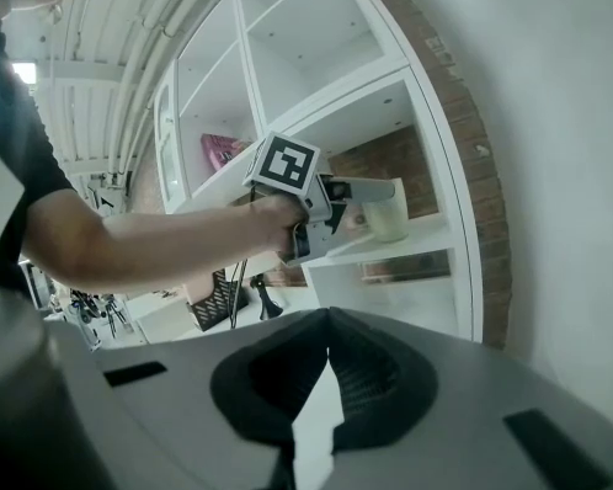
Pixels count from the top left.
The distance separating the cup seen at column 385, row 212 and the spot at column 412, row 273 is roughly 38.3 centimetres.
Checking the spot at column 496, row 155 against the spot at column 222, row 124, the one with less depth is the spot at column 496, row 155.
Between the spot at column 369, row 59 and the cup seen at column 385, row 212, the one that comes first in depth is the cup seen at column 385, row 212.
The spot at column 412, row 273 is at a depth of 54.2 centimetres.
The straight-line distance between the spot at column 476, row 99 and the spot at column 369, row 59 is 31.0 centimetres.
